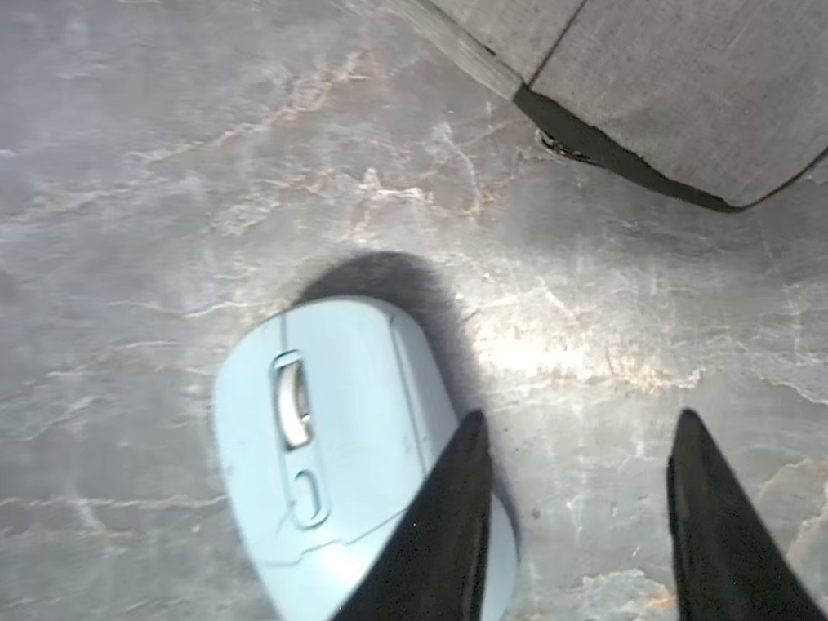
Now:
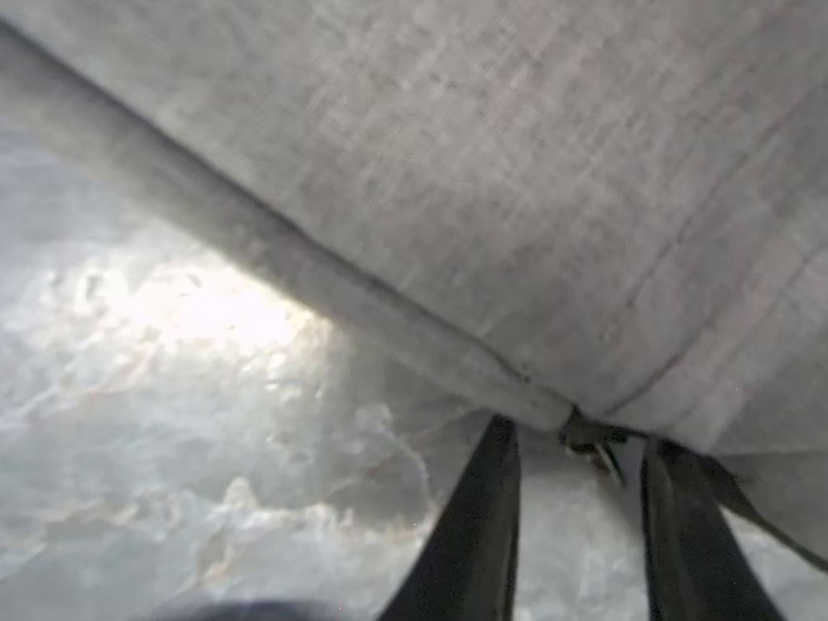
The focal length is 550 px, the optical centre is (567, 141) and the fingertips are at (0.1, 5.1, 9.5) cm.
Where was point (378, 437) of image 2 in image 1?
[444, 144]
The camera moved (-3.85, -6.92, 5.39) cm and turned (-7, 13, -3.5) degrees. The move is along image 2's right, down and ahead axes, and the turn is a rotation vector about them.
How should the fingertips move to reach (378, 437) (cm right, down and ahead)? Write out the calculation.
Match in image 1: (444, 144)
Lens distortion: small
Without the rotation = (444, 144) rotated by (7, -13, 3.5) degrees = (304, 61)
Shift in y = 61 - 437 = -376 px
Pixels from centre = 61 - 141 = -80 px
Depth = (focal length · move down - pixels from centre · move ahead) / shift = (550 · (-6.92) - (-80) · 5.39) / (-376) = (-3806 - (-431.2)) / (-376) = -3374.8 / (-376) = 9.0 cm
Right of the camera ≈ -3.1 cm
Down from the camera ≈ 4.5 cm
Offset = (right, down, depth) - fingertips = (-3.1, 4.5, 9.0) - (0.1, 5.1, 9.5) = (-3.2, -0.6, -0.5) cm
If I closed now, would that point be between the fingertips? maybe
